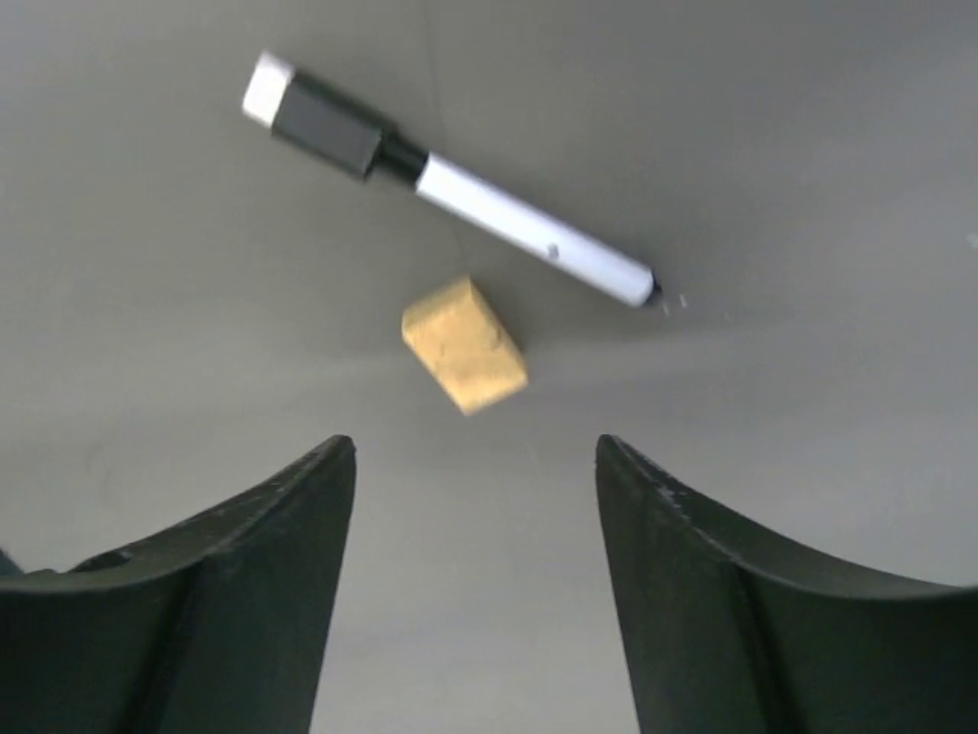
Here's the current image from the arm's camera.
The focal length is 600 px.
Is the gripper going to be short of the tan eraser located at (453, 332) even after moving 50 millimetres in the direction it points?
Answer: No
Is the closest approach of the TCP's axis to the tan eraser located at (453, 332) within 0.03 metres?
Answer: Yes
